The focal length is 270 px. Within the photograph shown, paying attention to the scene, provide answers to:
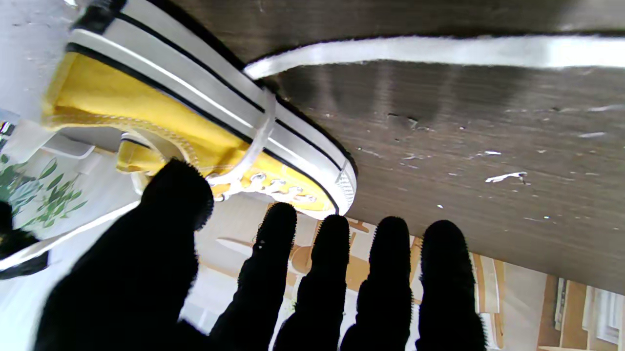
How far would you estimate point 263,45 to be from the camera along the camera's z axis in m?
0.128

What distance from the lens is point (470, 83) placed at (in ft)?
0.344

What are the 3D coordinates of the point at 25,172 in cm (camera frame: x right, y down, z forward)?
(-74.5, -4.5, 70.2)

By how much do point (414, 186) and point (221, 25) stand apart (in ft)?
0.620

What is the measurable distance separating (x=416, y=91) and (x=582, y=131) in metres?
0.068

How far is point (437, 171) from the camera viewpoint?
0.190 m

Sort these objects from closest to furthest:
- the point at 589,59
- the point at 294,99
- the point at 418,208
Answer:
the point at 589,59 < the point at 294,99 < the point at 418,208

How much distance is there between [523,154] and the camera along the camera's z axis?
0.445 ft

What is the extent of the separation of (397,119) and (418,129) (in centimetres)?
1.4

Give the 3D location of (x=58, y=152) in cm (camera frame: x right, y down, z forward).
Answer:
(-65.4, -9.8, 70.4)

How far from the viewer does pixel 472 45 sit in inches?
3.50

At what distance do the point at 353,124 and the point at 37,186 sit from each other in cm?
87.4

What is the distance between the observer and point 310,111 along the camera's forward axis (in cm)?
17.2

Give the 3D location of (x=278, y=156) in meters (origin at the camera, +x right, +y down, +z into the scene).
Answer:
(-0.016, -0.021, 0.175)

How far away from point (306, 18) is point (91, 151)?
2.607 ft

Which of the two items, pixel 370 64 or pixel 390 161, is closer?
pixel 370 64

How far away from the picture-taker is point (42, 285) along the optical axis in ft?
1.815

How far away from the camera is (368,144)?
0.614 ft

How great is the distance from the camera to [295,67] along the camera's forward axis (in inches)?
5.24

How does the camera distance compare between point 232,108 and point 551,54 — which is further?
point 232,108

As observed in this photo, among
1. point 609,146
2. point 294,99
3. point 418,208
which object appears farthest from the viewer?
point 418,208

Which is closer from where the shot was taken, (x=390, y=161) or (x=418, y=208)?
(x=390, y=161)
